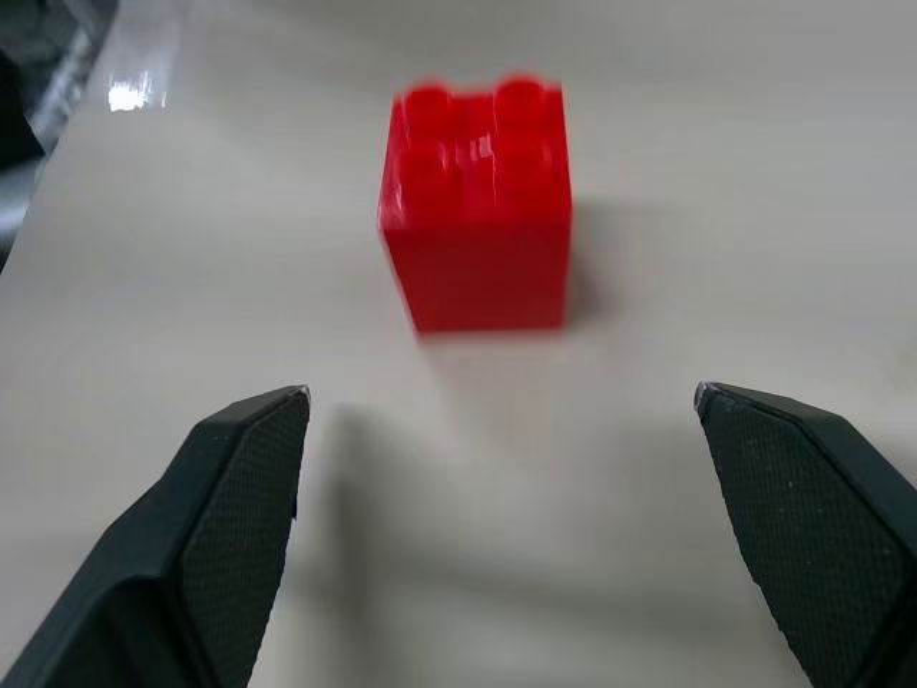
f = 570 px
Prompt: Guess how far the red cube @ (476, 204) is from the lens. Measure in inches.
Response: Approximately 3 inches

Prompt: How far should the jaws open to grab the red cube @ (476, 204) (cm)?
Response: Approximately 3 centimetres

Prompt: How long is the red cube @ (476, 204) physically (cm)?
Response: Approximately 4 centimetres

